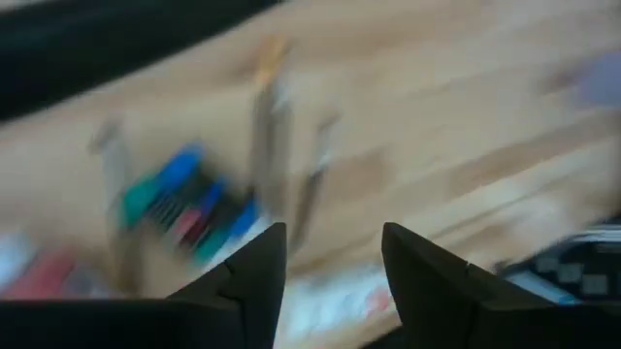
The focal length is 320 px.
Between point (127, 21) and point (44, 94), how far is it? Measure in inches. 2.9 in
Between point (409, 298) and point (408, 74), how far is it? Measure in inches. 10.4 in
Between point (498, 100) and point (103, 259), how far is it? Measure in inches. 16.5 in
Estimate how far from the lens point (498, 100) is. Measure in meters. 0.355 m
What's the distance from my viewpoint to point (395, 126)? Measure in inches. 12.3 in
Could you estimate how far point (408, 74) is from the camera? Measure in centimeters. 30.3 cm
